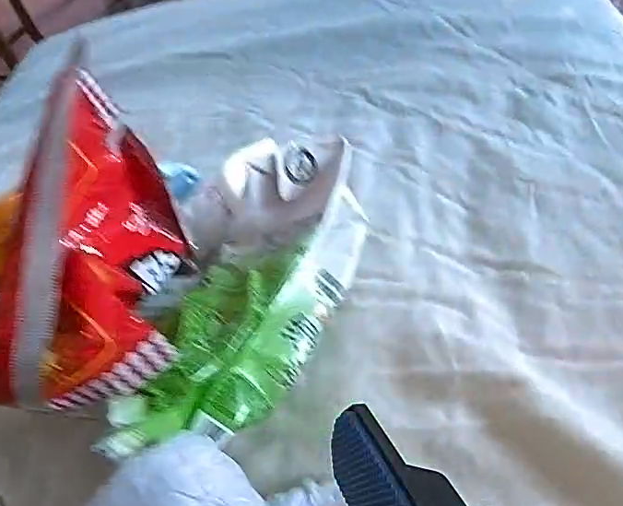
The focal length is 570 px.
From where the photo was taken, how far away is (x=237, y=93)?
0.31 meters

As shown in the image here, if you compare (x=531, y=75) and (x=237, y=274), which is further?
(x=531, y=75)

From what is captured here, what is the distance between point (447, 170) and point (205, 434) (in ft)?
0.51

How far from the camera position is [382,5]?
34.2cm

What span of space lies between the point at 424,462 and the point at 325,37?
0.839ft

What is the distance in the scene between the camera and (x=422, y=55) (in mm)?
305

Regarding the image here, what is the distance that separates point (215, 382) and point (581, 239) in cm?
15.4

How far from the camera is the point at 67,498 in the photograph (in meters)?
0.17

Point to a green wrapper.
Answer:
[244, 349]

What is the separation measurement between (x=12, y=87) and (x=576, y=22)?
0.41 metres

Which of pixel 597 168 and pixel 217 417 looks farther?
pixel 597 168

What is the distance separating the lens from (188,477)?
15.1 cm

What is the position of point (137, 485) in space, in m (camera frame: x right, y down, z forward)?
(-0.047, 0.067, 0.147)

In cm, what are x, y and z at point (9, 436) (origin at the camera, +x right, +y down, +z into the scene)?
(-11.7, 7.5, 19.4)

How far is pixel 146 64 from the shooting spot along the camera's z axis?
35.4 centimetres

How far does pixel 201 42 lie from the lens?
1.165 feet

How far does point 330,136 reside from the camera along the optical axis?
0.914ft
